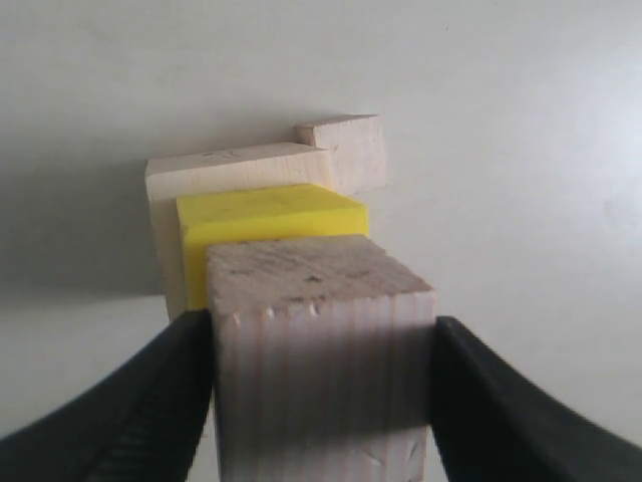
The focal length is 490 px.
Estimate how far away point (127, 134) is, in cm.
26.3
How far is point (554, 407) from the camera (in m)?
0.080
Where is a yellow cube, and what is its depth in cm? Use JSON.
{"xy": [306, 210], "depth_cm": 16.1}
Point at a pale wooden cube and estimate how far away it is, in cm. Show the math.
Location: (324, 321)
Edge pixels: (216, 358), (428, 358)
Span in pixels = 428 - 216 = 212 px
Physical span ~ 4.7 cm
Distance from the camera = focal length * physical span / span in pixels = 490 * 4.7 / 212 = 10.9 cm
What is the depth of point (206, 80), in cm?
27.0
